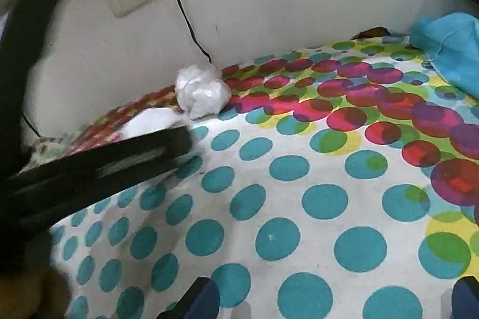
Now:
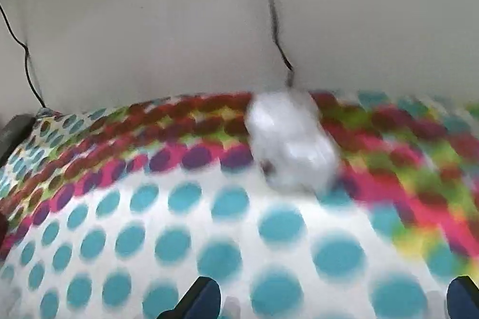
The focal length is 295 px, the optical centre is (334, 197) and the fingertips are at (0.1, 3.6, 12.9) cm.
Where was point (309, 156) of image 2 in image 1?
[208, 94]
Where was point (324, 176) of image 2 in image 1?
[220, 104]
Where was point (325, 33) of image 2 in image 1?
[223, 26]
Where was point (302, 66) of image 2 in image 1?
[216, 52]
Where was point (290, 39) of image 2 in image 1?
[204, 37]
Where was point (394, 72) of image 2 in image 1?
[279, 39]
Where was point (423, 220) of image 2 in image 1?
[279, 109]
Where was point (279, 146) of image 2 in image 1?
[190, 94]
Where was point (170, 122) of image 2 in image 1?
[135, 111]
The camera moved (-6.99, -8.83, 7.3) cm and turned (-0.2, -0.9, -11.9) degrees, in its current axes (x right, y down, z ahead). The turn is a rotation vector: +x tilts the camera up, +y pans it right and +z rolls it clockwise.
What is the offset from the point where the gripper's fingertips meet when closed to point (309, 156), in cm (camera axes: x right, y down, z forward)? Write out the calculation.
Same point in image 1: (208, 94)
Lens distortion: too large to triangulate
Estimated depth ≈ 14.9 cm
Right of the camera = (x - centre x) * depth / focal length = (309 - 334) * 14.9 / 295 = -1.3 cm
Down from the camera = (y - centre y) * depth / focal length = (156 - 197) * 14.9 / 295 = -2.1 cm
From the fingertips = (right, down, depth) - fingertips = (-1.3, -2.1, 14.9) - (0.1, 3.6, 12.9) = (-1.4, -5.7, 2.0) cm
Would the fingertips close on that exact spot? no
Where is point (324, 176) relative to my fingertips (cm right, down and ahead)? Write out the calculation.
Same point in image 1: (220, 104)
Lens distortion: too large to triangulate
Estimated depth ≈ 15.4 cm
Right of the camera = (x - centre x) * depth / focal length = (324 - 334) * 15.4 / 295 = -0.5 cm
Down from the camera = (y - centre y) * depth / focal length = (176 - 197) * 15.4 / 295 = -1.1 cm
From the fingertips = (right, down, depth) - fingertips = (-0.5, -1.1, 15.4) - (0.1, 3.6, 12.9) = (-0.6, -4.7, 2.5) cm
Would the fingertips close on that exact spot? no
